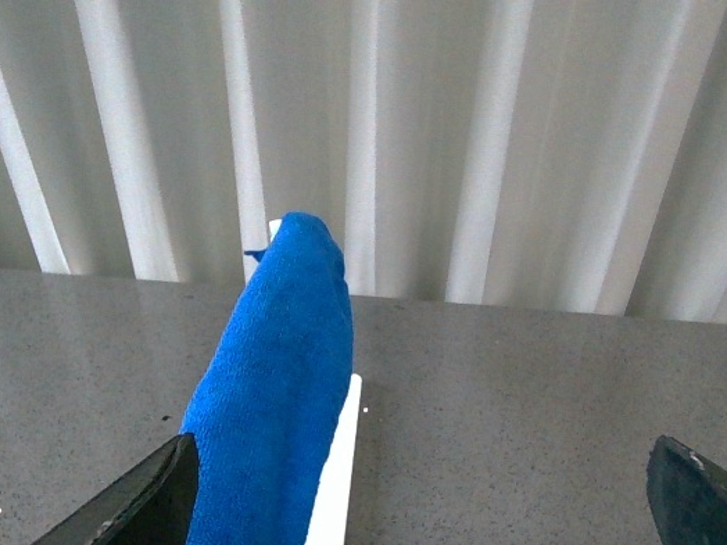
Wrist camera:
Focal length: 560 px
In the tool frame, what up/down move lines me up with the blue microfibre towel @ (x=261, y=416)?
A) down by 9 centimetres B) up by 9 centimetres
A
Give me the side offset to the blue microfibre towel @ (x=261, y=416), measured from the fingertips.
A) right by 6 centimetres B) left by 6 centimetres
B
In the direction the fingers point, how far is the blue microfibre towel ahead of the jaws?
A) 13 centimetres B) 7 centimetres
A
